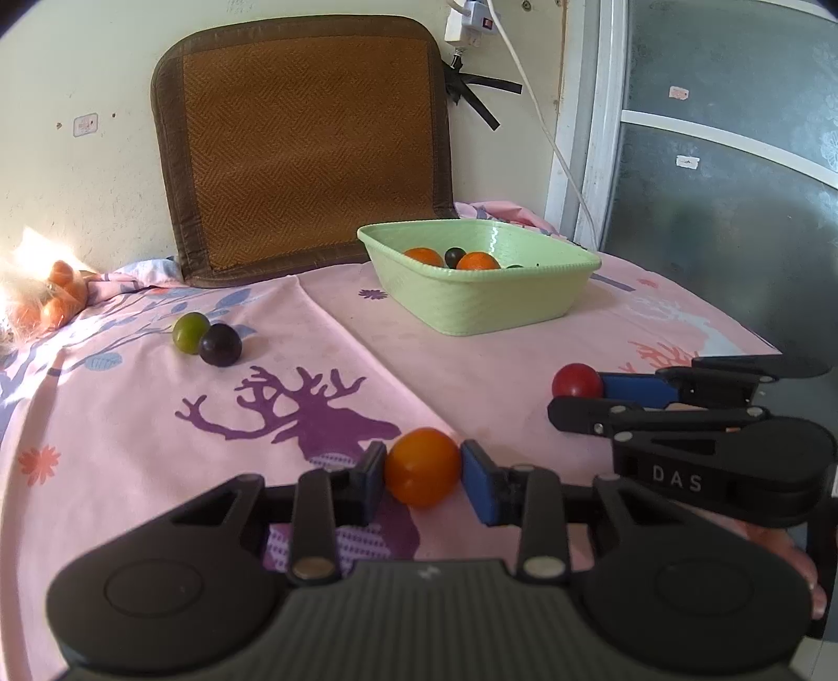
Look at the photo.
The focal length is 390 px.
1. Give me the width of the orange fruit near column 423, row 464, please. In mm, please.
31 mm.
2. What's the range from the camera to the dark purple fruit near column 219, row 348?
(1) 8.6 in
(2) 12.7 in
(1)
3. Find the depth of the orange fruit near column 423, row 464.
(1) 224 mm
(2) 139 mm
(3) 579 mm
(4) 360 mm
(2)
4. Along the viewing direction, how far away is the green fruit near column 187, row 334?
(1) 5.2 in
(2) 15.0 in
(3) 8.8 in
(3)
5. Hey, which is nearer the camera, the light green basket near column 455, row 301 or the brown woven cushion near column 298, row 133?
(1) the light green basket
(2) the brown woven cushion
(1)
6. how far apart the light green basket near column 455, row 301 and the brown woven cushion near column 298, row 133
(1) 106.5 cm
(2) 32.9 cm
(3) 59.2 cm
(2)
